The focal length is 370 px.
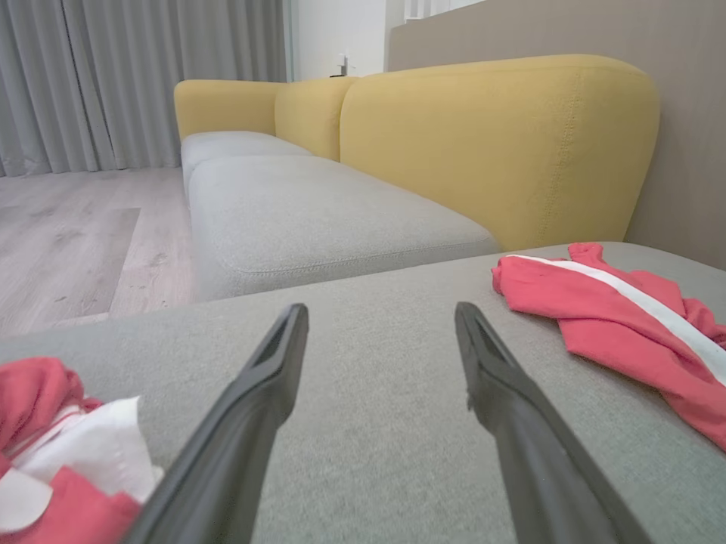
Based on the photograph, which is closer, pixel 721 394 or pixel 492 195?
pixel 721 394

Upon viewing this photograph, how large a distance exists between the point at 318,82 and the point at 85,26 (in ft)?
7.00

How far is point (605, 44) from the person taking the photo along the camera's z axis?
0.83m

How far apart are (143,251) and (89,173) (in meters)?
2.00

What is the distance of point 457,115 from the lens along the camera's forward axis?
898 millimetres

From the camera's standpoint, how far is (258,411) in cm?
7.0

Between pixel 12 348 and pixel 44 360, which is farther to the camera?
pixel 12 348

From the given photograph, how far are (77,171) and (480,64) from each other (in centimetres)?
327.6

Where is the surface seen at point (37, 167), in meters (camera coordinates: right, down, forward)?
(-2.460, -0.794, 2.847)

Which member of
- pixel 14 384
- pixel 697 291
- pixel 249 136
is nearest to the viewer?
pixel 14 384

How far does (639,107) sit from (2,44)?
3.72 meters

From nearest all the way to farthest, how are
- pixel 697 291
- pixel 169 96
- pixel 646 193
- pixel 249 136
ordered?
pixel 697 291, pixel 646 193, pixel 249 136, pixel 169 96

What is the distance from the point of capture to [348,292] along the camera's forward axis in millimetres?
401

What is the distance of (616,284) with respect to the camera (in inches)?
11.82

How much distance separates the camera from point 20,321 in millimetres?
1024

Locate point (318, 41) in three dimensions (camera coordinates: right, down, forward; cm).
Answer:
(-29.0, -154.1, 252.1)

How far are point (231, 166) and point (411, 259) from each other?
81.2cm

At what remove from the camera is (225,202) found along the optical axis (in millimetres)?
844

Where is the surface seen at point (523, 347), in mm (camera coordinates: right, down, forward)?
(135, 64, 298)

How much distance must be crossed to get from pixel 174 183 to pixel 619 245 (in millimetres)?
2668

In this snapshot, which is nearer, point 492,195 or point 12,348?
point 12,348

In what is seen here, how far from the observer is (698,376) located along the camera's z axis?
0.25 m

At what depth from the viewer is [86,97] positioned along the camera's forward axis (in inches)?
111.68
